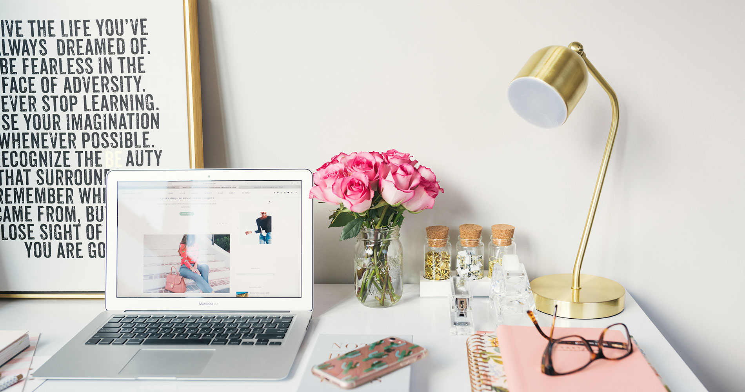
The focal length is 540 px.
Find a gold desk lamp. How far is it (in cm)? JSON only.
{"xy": [550, 111], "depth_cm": 73.8}
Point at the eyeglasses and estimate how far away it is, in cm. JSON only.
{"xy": [578, 345], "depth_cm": 65.1}
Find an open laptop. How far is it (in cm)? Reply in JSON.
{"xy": [215, 270], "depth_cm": 82.7}
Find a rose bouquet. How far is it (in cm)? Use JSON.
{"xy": [375, 212], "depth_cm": 84.7}
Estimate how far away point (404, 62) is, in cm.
91.5
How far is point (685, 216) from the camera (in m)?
0.896
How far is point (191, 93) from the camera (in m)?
0.913
